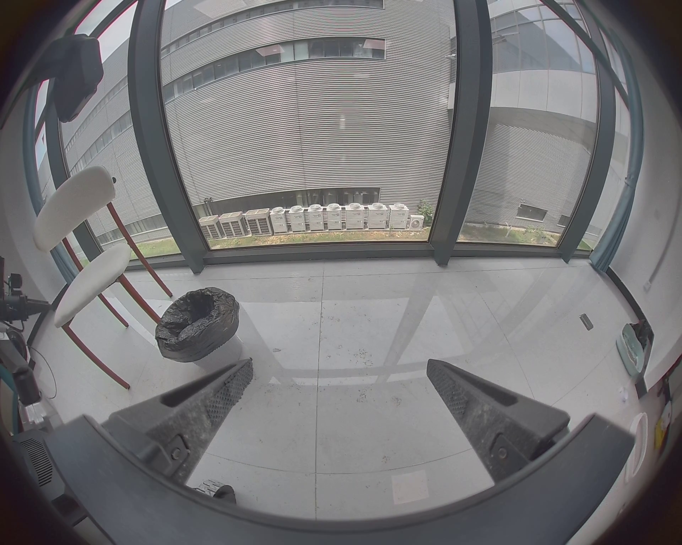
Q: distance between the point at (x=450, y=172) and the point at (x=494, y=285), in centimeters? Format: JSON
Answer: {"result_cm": 64.8}
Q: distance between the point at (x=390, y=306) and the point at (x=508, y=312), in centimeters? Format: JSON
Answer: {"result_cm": 61.2}
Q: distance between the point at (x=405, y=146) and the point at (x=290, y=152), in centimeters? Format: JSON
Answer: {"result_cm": 54.0}
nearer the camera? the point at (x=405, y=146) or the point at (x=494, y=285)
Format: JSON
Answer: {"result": "point at (x=405, y=146)"}
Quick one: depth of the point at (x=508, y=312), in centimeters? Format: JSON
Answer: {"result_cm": 69.6}
